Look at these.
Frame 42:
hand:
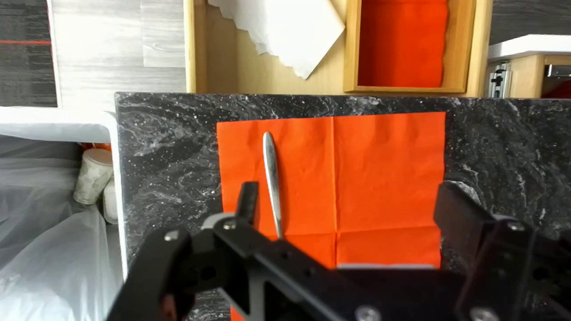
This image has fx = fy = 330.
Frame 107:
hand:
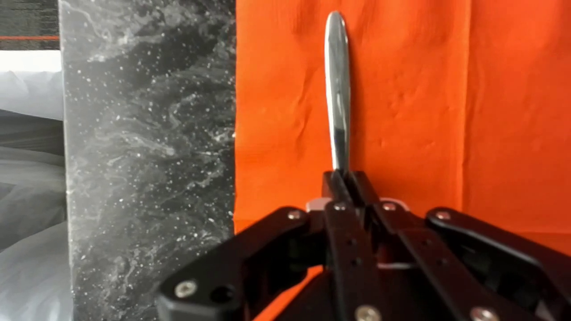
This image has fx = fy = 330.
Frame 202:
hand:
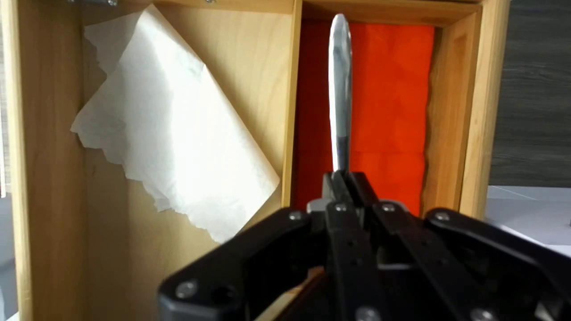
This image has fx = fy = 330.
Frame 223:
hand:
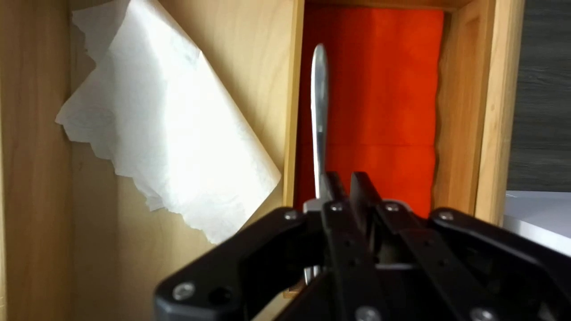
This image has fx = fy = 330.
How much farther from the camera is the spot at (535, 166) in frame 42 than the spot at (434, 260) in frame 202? 27.5 centimetres
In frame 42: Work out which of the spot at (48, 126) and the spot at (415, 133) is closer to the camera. the spot at (415, 133)
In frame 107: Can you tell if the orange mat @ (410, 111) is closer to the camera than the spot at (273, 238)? no
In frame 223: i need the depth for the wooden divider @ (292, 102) 26.7 centimetres
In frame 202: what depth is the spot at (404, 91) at 32.1 centimetres
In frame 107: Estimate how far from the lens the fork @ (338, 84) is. 17.1 centimetres
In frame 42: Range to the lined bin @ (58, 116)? 49.1 centimetres
